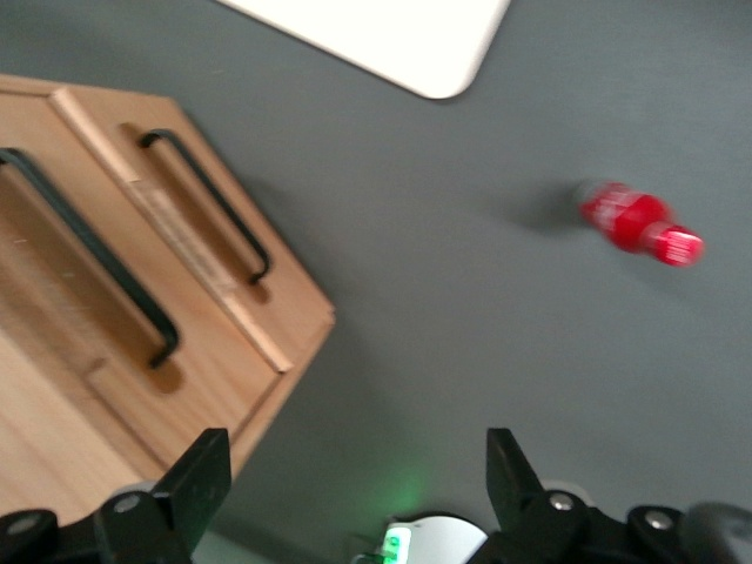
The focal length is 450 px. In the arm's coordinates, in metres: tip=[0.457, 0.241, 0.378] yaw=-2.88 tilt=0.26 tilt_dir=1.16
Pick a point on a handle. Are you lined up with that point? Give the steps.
Handle: at (14, 158)
Going straight down, the gripper lands at: (429, 218)
Offset right in the image ≈ -0.234 m
Offset up in the image ≈ 0.089 m
Image right, in the arm's axes = (cos(yaw), sin(yaw)) = (cos(-2.88), sin(-2.88)) = (-0.966, -0.259)
Image up, in the arm's axes = (-sin(yaw), cos(yaw)) = (0.259, -0.966)
Move = offset right × image right + offset up × image up = -0.234 × (-0.966, -0.259) + 0.089 × (0.259, -0.966) = (0.249, -0.025) m
Target = tip + move = (0.457, 0.241) + (0.249, -0.025) = (0.706, 0.216) m
Length of the move = √(0.249² + (-0.025)²) = 0.250 m
Lined up (within 0.02 m)? 0.250 ≥ 0.02, so no
